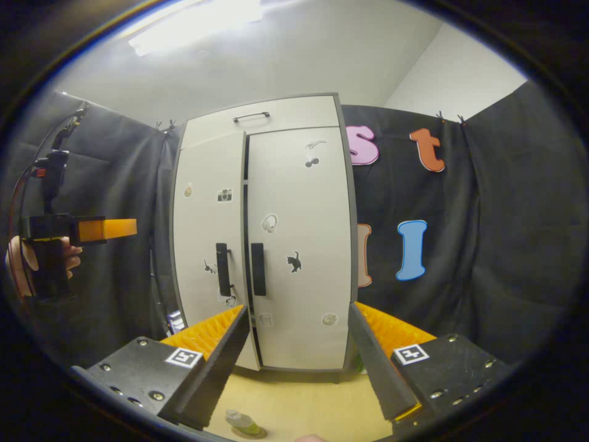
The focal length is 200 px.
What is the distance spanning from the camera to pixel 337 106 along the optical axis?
0.495 m

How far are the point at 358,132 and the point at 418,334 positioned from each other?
3.182 ft

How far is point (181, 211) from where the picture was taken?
500 millimetres

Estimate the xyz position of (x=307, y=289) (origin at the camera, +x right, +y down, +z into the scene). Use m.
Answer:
(0.033, 0.194, 0.464)

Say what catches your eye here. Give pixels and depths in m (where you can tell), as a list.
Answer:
- cabinet (264, 116): 0.516 m
- coaster (249, 433)
- wooden table (308, 405)

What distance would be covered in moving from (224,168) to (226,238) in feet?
0.672

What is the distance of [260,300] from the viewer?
47.8cm

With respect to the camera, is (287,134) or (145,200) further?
(145,200)

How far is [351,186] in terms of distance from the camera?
46.6 cm

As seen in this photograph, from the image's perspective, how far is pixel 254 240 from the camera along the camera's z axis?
48.7cm

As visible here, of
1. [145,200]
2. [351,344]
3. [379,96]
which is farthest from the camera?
[379,96]

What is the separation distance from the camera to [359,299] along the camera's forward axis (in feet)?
2.674

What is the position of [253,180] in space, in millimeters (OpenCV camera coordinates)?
(-109, -120, 500)

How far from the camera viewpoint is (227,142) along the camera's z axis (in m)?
0.481

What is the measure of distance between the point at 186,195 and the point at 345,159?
0.453 m

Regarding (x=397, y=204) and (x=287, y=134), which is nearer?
(x=287, y=134)

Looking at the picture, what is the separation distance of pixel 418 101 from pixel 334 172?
1637 mm

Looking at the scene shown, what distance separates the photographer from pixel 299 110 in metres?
0.506
